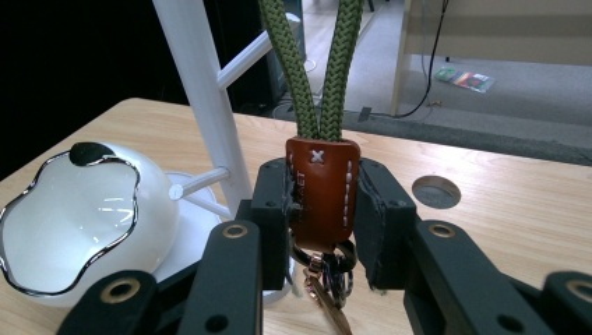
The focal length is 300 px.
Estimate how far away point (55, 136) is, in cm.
102.0
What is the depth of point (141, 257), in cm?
22.9
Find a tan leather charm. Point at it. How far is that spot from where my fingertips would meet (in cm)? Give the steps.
Where the fingertips would meet: pixel (319, 184), depth ≈ 11.2 cm
Tan leather charm: pixel (321, 161), depth ≈ 8.6 cm
Forward = object depth - fingertip depth = 8.6 - 11.2 = -2.6 cm
Right of the fingertips ≈ -0.1 cm
Down from the fingertips ≈ -0.8 cm
Straight-line distance = √(forward² + right² + down²) = √((-2.6)² + (-0.1)² + (-0.8)²) = 2.7 cm
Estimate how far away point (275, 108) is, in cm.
172.6
